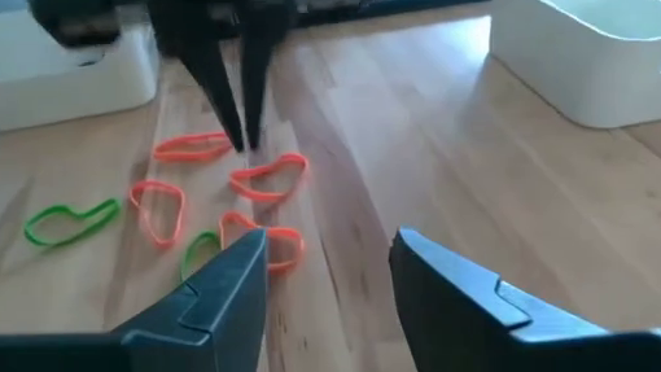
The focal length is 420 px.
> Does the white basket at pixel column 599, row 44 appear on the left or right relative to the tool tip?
Right, judging by the image.
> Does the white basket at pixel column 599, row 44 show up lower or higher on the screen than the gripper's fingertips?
The white basket at pixel column 599, row 44 is higher in the image.
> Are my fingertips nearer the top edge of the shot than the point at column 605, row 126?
No.
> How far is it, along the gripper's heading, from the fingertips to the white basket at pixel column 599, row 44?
Close to 22.4cm.
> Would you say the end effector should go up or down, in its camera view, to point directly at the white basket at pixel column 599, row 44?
Up, as the camera sees it.
